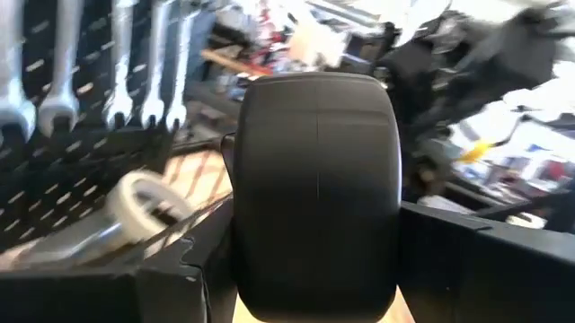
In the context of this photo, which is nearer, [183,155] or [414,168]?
[414,168]

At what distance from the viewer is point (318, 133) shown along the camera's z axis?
0.260ft

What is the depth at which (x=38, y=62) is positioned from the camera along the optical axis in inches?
8.45

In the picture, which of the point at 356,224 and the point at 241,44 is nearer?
the point at 356,224

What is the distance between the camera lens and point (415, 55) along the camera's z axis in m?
0.287

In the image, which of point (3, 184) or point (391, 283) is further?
point (3, 184)

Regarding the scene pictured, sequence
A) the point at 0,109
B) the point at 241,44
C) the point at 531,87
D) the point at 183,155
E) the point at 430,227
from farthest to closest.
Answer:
the point at 241,44, the point at 183,155, the point at 531,87, the point at 0,109, the point at 430,227

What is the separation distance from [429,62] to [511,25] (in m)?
0.069

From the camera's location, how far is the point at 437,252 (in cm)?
6.6

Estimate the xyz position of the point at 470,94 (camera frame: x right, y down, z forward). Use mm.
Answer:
(173, -67, 277)

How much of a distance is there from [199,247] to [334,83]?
0.192 feet

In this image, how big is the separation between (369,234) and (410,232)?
0.011 m

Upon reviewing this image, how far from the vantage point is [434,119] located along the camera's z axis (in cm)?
29.3

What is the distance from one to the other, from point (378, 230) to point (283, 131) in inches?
1.44

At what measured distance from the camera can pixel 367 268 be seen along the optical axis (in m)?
0.077

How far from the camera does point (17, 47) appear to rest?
0.649ft

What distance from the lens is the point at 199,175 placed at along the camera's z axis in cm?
59.2

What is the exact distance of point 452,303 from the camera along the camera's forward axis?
6.4 centimetres

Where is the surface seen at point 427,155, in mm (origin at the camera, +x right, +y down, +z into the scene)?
(126, -8, 266)

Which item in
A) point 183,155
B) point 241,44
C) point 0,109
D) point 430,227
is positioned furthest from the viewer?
point 241,44

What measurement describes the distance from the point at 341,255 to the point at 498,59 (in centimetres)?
26.4

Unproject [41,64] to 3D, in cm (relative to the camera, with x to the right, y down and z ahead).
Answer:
(-18.7, -7.6, 21.7)

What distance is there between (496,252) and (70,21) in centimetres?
29.3
